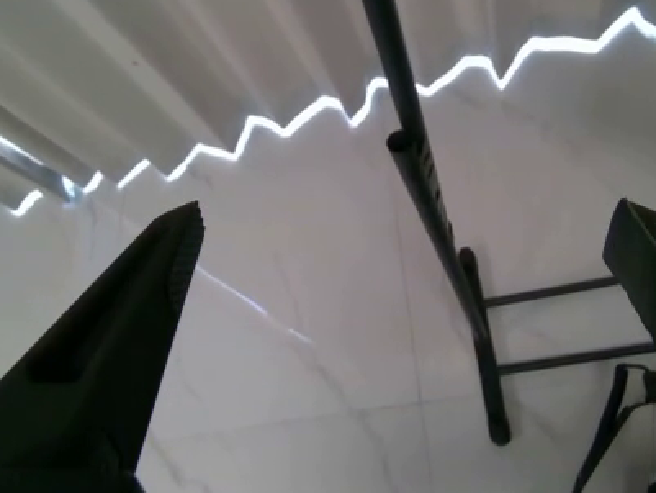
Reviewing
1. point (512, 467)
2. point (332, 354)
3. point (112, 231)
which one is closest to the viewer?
point (512, 467)

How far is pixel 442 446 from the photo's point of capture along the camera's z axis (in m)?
1.03

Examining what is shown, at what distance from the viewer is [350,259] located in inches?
48.30

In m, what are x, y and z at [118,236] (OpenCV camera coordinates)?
(-0.556, -0.026, 1.457)

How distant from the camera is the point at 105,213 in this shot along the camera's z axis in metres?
1.50

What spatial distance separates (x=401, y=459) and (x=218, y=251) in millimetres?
654

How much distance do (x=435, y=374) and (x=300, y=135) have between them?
27.43 inches

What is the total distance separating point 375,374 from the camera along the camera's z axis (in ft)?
3.67

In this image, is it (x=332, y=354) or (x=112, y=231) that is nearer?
(x=332, y=354)

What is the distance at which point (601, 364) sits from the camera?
3.235ft

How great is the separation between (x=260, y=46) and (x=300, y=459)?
900 mm

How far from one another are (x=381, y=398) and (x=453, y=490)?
21.8 cm

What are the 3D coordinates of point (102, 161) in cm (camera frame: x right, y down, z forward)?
(-61.1, -23.2, 147.9)

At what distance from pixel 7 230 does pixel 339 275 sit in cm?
102.7

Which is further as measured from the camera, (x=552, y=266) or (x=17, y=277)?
(x=17, y=277)

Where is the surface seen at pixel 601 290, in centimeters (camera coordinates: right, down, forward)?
(54.9, 8.9, 103.3)

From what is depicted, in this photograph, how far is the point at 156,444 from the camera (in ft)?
3.97

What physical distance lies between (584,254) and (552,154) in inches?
9.66

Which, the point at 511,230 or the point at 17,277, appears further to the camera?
the point at 17,277

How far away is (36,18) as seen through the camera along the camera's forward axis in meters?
1.05

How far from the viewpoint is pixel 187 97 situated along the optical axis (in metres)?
1.28

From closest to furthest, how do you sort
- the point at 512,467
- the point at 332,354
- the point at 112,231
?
the point at 512,467, the point at 332,354, the point at 112,231

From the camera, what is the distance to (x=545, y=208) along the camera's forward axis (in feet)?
3.69
